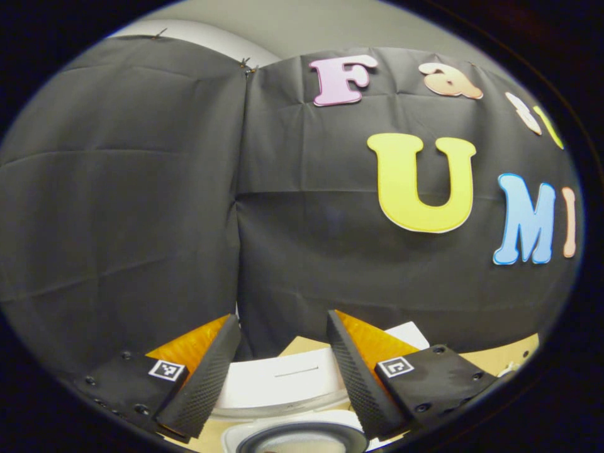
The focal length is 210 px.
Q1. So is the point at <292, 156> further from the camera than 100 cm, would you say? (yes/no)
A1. no

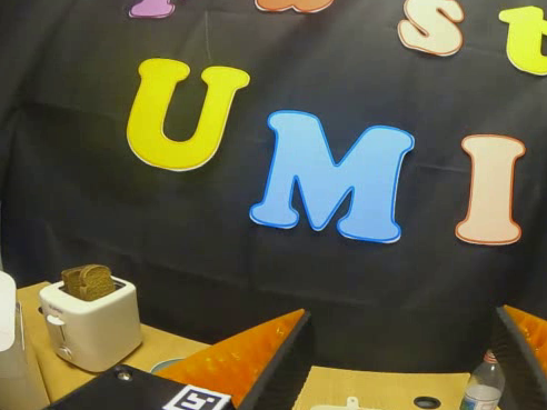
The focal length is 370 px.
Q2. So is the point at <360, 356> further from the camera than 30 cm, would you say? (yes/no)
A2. yes

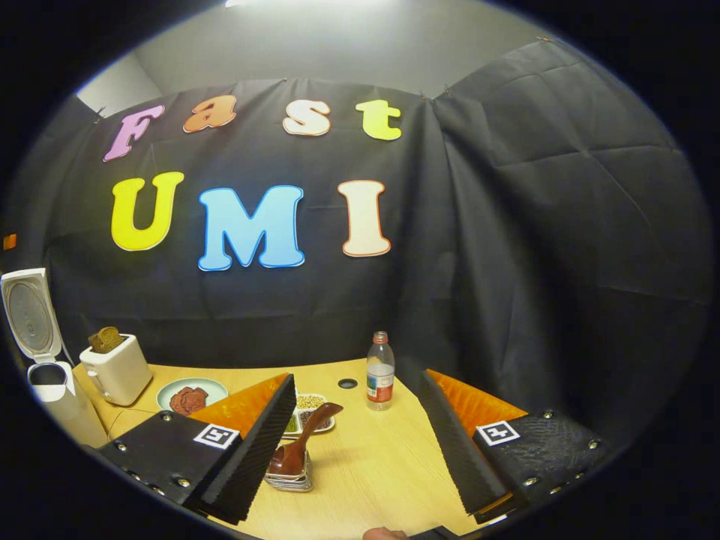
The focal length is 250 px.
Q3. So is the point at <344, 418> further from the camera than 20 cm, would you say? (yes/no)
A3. yes

